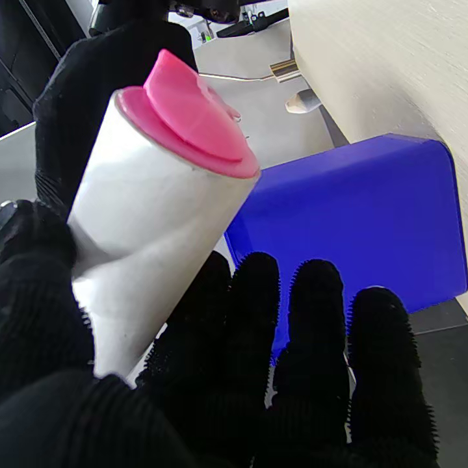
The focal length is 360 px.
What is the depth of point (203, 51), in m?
0.92
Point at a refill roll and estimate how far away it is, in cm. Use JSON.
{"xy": [172, 171], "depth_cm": 8.1}
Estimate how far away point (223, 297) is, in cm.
12.3
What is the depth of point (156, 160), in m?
0.08
